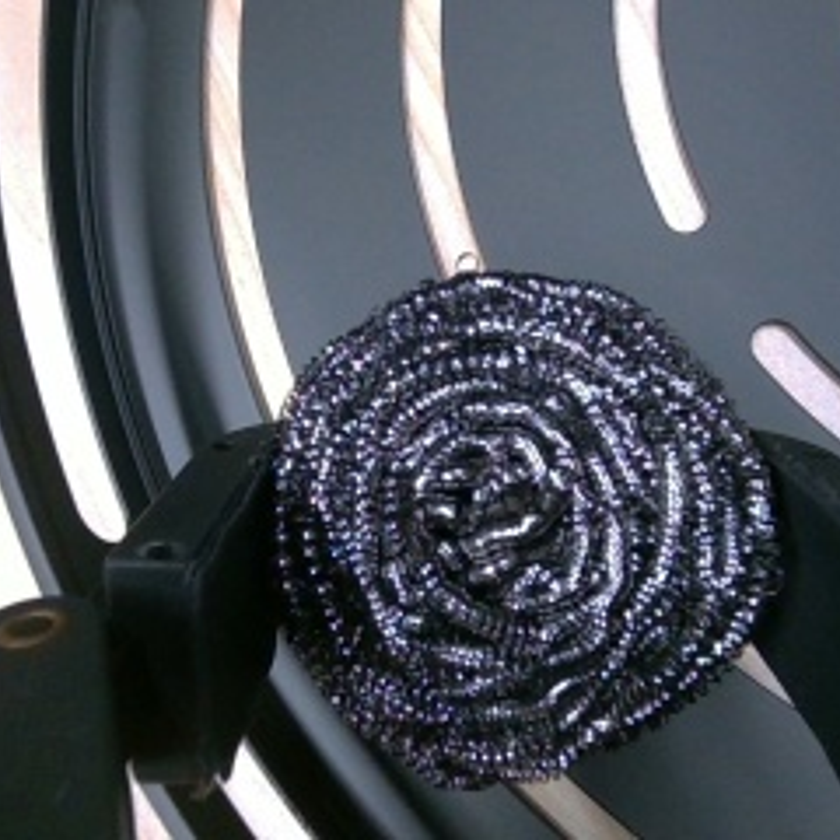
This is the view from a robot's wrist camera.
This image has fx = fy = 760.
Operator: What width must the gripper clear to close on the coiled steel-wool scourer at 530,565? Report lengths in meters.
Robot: approximately 0.048 meters
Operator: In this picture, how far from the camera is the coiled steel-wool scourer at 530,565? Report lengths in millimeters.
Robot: approximately 69 millimeters
